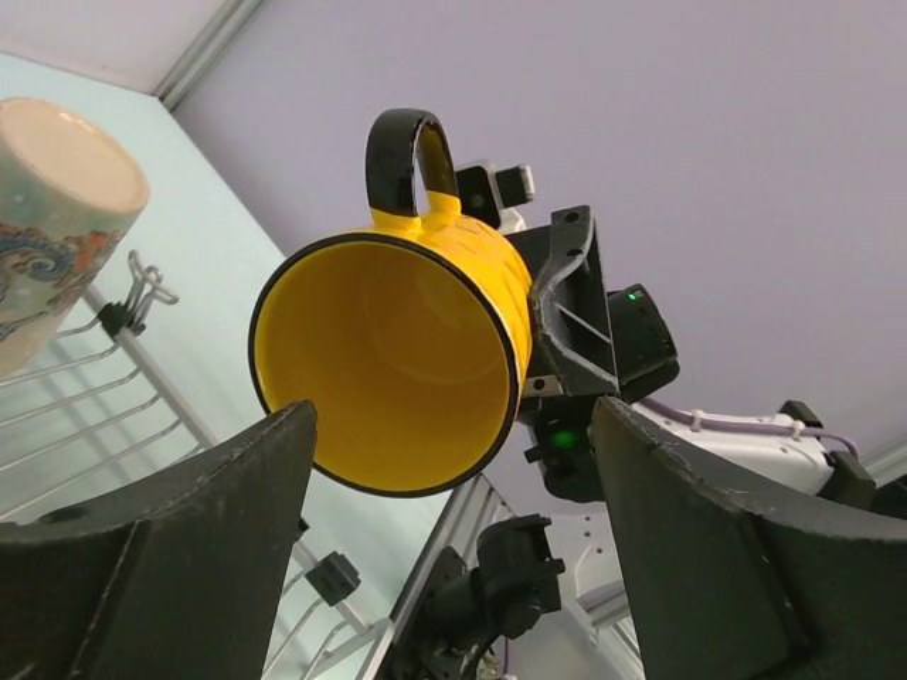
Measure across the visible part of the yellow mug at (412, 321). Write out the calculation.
True size ≈ 10.4 cm
Endpoints: (316, 464), (479, 222)
Size in the image = √((479 − 316)² + (464 − 222)²) = 292 px
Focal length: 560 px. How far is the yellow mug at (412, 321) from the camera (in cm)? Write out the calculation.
Depth = focal length × true size ÷ size in the image = 560 × 10.4 ÷ 292 = 19.9 cm
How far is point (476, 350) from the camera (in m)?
0.215
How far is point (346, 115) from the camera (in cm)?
77.9
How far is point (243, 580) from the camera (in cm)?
9.9
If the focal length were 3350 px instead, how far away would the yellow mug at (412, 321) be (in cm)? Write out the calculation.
Depth = focal length × true size ÷ size in the image = 3350 × 10.4 ÷ 292 = 119.3 cm
